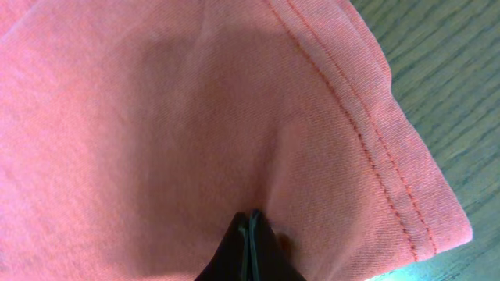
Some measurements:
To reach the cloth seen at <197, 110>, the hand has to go left.
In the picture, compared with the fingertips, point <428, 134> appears higher.
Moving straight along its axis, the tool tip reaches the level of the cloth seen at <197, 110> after 18 mm.
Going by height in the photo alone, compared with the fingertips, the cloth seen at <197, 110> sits higher.
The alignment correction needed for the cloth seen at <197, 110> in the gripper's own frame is 19 mm left and 42 mm up.
